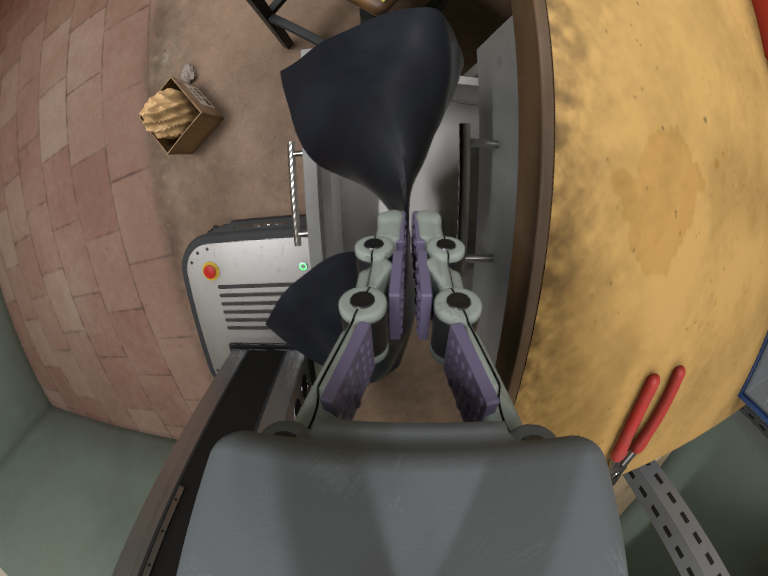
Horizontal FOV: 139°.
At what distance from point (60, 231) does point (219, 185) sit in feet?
2.855

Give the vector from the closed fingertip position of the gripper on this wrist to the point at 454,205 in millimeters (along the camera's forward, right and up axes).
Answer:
(412, 116, 133)

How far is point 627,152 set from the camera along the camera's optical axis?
12.6 centimetres

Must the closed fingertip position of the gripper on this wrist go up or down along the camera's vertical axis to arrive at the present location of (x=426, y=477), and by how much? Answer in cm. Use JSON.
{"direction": "down", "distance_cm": 4.6}

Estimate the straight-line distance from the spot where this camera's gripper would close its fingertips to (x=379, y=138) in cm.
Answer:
5.6

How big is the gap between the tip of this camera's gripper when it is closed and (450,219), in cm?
44.9

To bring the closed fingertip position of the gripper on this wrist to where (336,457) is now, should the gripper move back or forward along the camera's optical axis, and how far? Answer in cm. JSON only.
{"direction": "back", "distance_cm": 9.2}

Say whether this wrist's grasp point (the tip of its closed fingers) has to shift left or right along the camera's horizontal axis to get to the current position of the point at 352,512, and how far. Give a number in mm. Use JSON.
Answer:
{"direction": "left", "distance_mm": 16}

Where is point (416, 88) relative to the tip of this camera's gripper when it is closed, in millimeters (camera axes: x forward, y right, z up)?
(7, 6, 90)

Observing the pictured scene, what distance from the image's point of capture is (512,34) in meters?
0.214

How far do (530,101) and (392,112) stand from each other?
7.1 cm

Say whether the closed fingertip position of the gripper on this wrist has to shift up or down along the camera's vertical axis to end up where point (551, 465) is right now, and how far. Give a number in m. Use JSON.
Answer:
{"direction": "down", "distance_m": 0.046}

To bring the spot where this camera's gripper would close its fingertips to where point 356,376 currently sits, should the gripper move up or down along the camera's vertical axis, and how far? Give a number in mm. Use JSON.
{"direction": "down", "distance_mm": 41}

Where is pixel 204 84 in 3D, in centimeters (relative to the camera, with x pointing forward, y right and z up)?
(70.2, -53.6, 60.8)

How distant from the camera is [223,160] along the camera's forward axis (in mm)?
798

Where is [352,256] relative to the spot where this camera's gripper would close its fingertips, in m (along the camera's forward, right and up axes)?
(0.075, -0.033, 0.005)

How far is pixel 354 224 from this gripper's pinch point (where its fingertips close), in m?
0.434

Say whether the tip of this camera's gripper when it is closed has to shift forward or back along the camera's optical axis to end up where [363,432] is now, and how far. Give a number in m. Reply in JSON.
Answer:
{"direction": "back", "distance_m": 0.084}

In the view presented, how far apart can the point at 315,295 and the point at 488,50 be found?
32.7 cm

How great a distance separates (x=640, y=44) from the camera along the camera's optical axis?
0.100m
